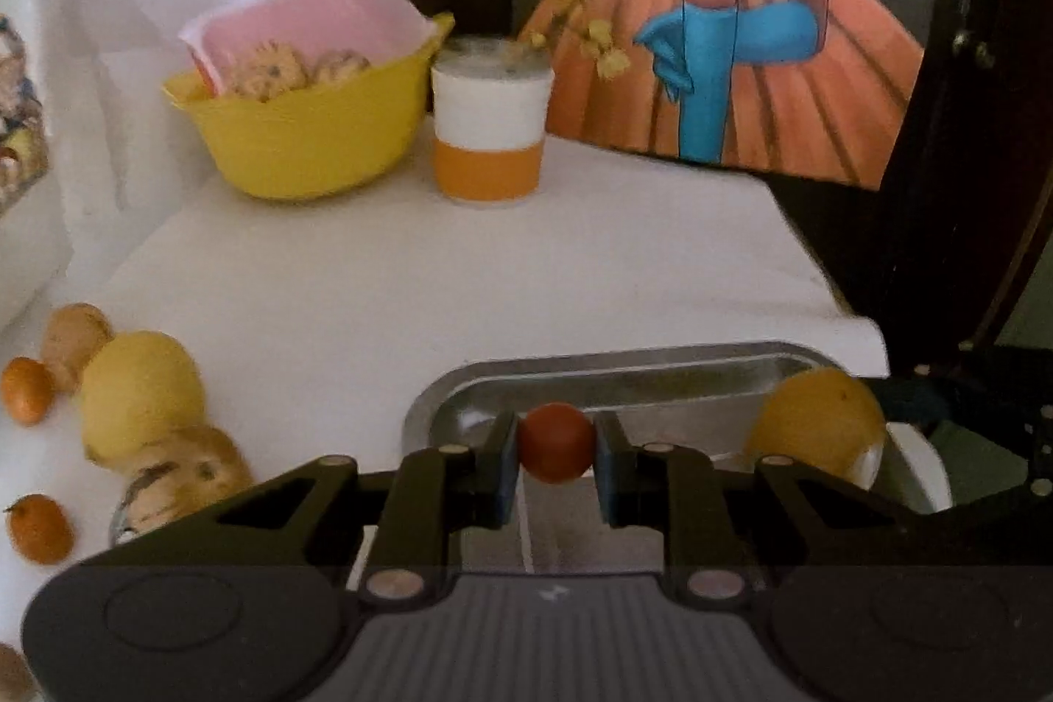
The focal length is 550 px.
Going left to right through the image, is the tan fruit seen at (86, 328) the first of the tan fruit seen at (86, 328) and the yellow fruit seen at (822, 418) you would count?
Yes.

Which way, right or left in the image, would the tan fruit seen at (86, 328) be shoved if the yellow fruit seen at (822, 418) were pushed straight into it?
Left.

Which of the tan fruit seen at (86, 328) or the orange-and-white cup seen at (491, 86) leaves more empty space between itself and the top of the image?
The tan fruit.

